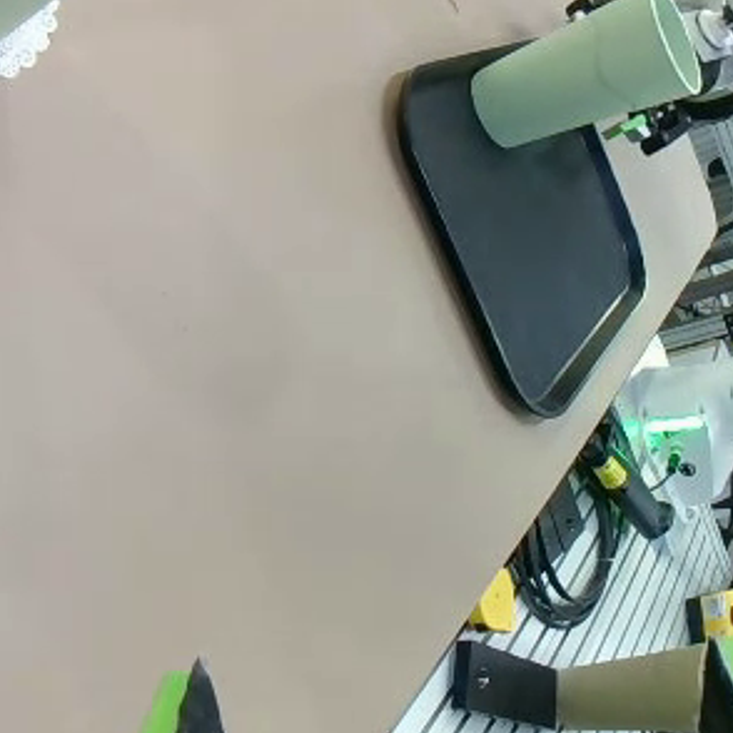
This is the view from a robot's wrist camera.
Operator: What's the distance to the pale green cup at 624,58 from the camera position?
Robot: 58.2 centimetres
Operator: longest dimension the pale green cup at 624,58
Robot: 16.8 centimetres
